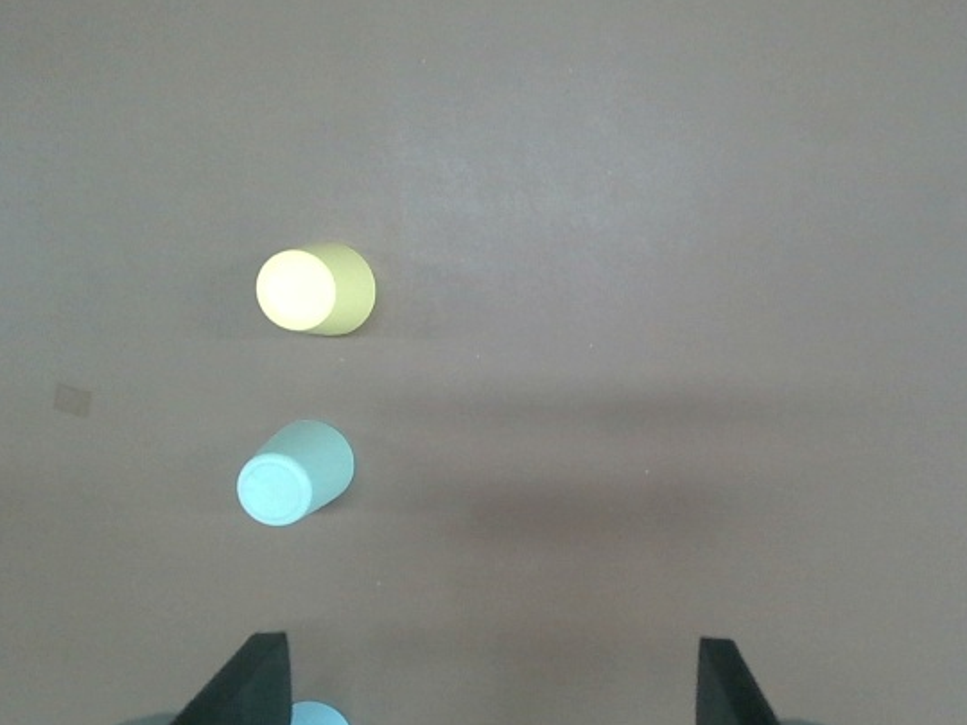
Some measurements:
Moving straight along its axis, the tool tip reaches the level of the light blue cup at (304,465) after 0.352 m.
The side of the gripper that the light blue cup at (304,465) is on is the left.
